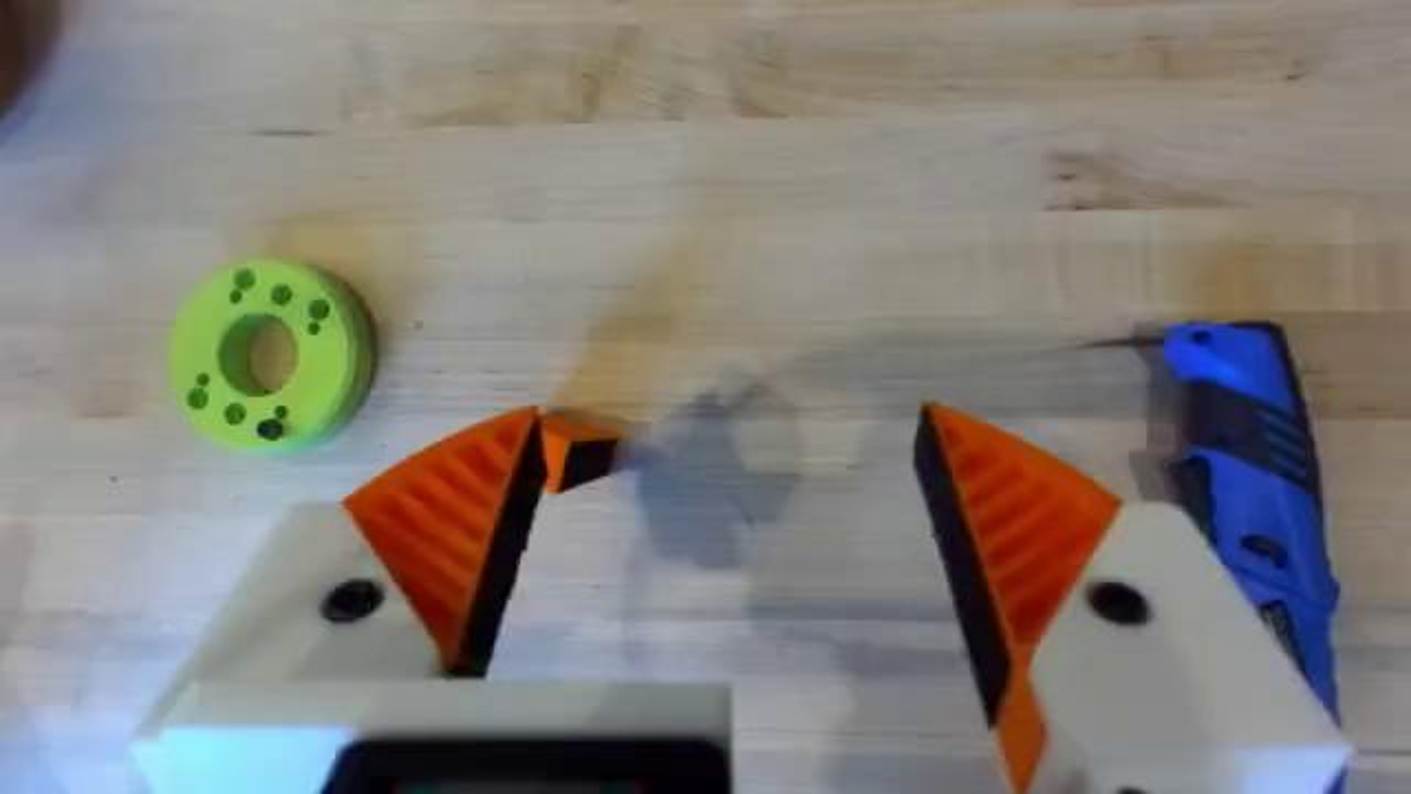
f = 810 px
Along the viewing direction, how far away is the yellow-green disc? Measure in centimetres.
36.4
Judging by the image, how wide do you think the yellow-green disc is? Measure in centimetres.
9.2
